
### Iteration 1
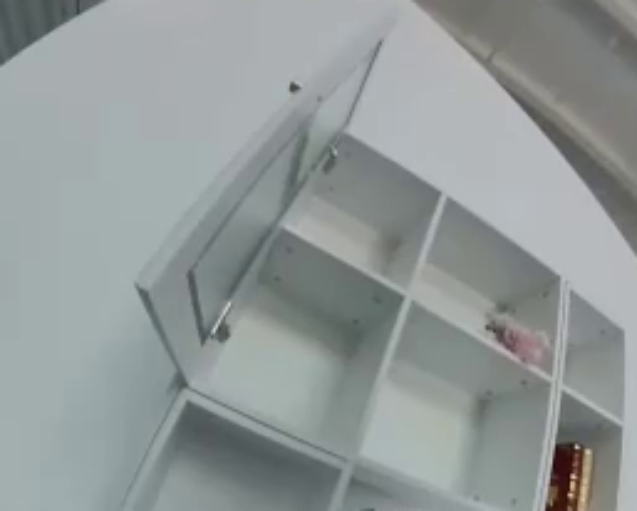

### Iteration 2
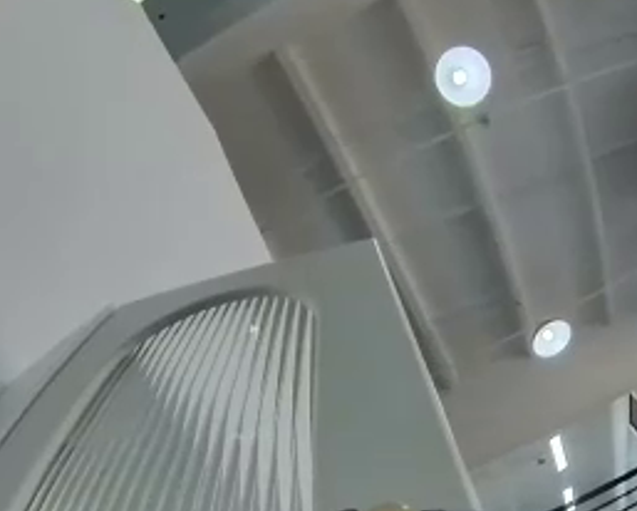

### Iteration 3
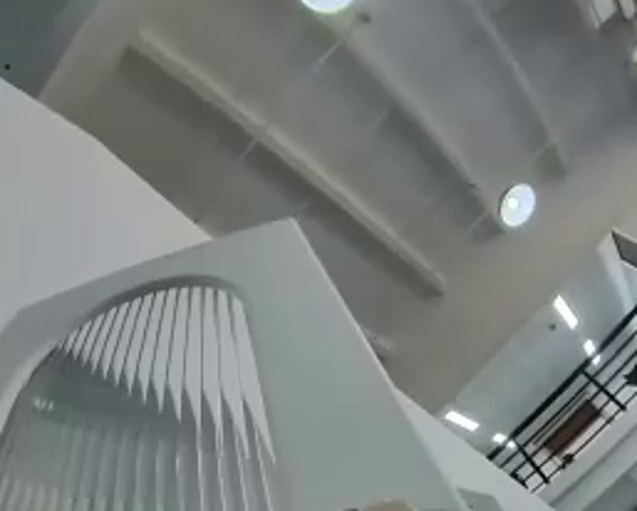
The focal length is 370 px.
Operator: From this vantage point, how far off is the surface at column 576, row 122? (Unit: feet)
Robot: 16.1
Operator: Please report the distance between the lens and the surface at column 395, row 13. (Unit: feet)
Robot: 13.2
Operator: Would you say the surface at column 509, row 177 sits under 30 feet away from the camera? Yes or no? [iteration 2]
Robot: Yes
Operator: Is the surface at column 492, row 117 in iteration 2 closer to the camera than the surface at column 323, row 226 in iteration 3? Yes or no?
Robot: Yes
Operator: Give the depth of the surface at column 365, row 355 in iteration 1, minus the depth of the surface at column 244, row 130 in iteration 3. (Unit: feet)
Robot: -11.8
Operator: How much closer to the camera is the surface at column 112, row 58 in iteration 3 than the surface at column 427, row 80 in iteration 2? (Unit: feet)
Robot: 2.0
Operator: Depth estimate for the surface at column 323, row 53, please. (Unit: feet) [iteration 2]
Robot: 13.6
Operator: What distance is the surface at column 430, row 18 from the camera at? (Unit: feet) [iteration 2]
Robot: 12.8
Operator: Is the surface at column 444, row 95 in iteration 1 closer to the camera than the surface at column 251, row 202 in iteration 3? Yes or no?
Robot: Yes
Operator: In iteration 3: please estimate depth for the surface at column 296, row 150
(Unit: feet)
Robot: 14.9
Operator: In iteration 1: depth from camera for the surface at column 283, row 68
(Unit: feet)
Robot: 4.4
